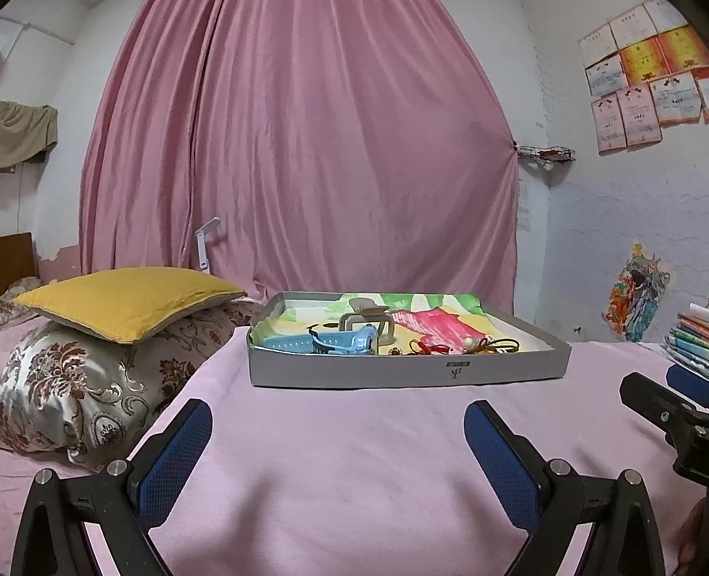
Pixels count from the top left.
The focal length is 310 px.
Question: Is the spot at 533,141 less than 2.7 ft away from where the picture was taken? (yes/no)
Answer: No

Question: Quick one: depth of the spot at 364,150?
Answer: 4 ft

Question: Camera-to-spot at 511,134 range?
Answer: 4 ft

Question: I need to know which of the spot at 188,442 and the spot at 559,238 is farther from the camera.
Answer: The spot at 559,238

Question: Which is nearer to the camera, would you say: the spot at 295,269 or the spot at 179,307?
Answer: The spot at 179,307

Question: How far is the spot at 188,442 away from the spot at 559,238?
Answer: 6 ft

